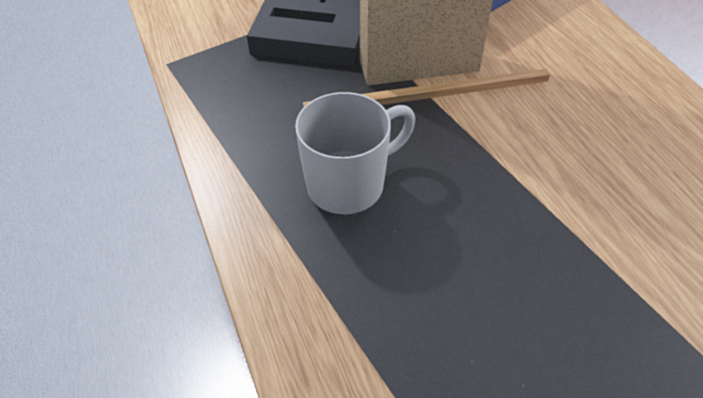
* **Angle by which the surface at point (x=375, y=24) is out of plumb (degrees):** 0
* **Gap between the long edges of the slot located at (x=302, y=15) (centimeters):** 1.8
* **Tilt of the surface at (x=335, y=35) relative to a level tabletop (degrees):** 0
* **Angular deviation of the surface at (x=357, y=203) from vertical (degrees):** 4
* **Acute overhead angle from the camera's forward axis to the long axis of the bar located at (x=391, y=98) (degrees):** 80
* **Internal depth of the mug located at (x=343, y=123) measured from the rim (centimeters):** 7.3
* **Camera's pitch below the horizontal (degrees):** 50
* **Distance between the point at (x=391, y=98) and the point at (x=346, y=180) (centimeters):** 17.1
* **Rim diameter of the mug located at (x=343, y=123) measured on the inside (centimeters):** 8.1
